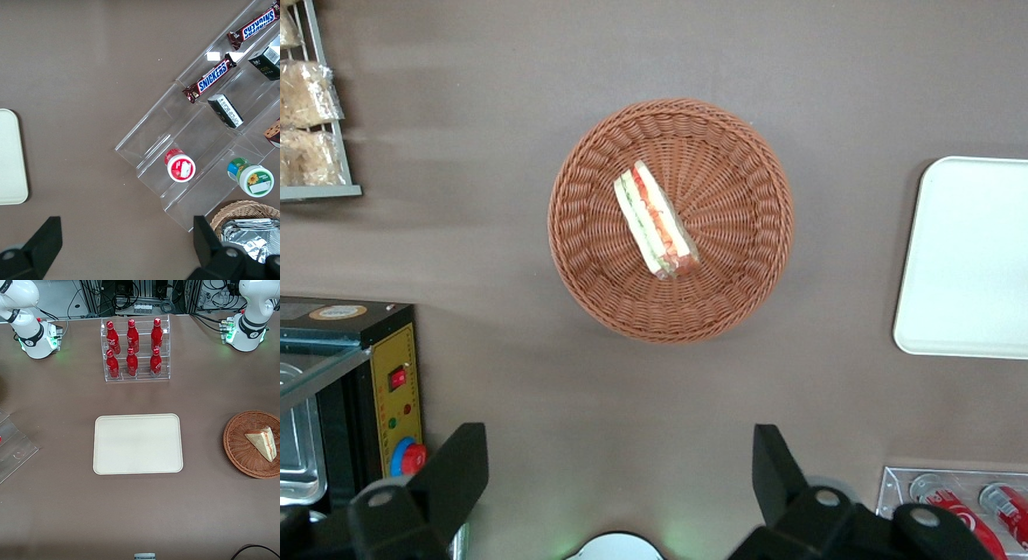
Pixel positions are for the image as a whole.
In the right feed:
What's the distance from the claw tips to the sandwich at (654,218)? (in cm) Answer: 35.8 cm
